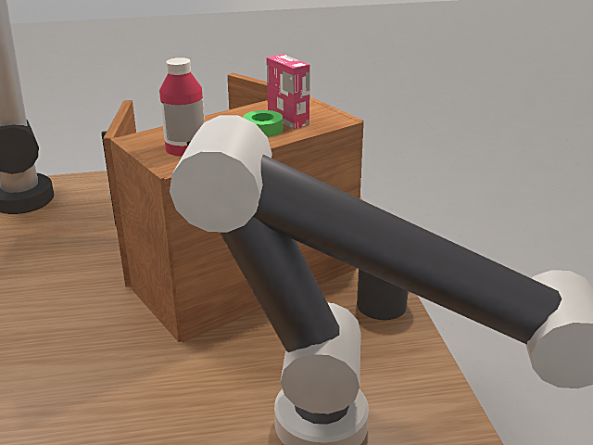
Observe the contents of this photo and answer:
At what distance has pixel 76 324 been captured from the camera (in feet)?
3.297

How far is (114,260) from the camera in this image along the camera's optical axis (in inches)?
45.58

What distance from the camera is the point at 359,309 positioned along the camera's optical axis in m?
1.036

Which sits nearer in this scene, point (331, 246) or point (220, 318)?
point (331, 246)

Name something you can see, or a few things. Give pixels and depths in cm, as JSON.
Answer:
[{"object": "box", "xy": [288, 89], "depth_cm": 96.4}, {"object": "bottle", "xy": [181, 106], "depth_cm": 87.0}]

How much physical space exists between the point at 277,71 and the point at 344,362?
0.442 m

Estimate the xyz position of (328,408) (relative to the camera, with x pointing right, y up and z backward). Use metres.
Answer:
(0.035, -0.203, -0.759)

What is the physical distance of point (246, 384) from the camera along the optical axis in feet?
2.943

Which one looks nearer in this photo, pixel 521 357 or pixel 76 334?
pixel 76 334

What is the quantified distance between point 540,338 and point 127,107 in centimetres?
69.5

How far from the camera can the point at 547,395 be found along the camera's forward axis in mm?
1758

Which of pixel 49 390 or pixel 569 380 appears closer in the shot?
pixel 569 380

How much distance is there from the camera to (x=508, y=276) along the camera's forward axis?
0.698 metres

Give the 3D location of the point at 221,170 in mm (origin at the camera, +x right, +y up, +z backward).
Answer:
(-68, 48, -628)

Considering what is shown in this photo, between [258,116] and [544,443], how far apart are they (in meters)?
1.111

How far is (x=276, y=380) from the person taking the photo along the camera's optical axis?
2.964 feet

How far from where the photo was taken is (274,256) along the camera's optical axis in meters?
0.690

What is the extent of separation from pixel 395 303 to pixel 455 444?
243 mm
